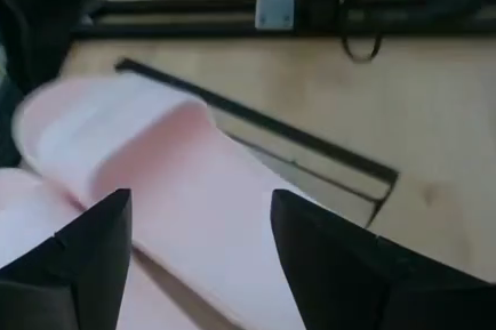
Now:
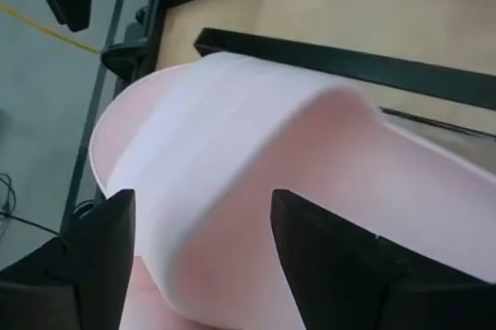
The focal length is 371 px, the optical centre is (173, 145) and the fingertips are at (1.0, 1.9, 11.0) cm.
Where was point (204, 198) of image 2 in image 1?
[95, 160]
